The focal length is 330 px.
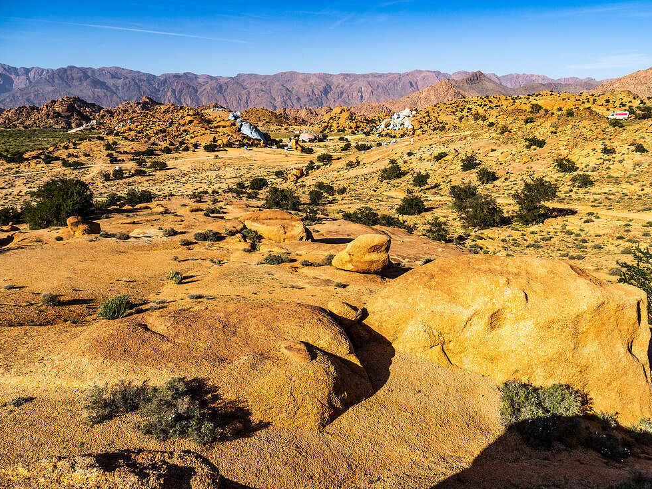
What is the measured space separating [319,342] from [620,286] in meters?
10.2

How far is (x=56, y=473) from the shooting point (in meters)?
5.65

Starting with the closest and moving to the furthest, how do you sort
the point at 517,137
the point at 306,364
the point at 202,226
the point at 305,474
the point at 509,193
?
1. the point at 305,474
2. the point at 306,364
3. the point at 202,226
4. the point at 509,193
5. the point at 517,137

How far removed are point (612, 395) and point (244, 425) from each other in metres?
10.6

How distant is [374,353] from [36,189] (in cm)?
6247

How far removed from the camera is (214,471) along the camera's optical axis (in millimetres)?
6461

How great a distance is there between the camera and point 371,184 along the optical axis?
183 ft

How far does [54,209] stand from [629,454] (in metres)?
38.9

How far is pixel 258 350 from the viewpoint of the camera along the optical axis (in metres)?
9.24

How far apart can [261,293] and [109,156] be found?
75.0 metres

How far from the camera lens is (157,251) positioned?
885 inches

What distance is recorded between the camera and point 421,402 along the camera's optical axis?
31.1 ft

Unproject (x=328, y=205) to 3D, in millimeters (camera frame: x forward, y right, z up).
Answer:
(47580, 441, 5561)

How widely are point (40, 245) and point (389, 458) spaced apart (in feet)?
83.7

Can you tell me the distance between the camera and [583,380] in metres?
9.82

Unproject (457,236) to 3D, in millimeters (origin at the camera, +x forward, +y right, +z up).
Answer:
(33234, 13305, 776)

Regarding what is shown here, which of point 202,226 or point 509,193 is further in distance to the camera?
point 509,193

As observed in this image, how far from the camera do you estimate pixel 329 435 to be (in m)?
8.11

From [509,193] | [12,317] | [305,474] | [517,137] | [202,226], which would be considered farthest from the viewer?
[517,137]

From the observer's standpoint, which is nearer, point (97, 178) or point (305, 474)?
point (305, 474)

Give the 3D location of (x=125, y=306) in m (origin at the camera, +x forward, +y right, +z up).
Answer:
(13.64, -7.99, -2.46)

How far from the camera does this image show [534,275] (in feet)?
35.5

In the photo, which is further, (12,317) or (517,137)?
(517,137)
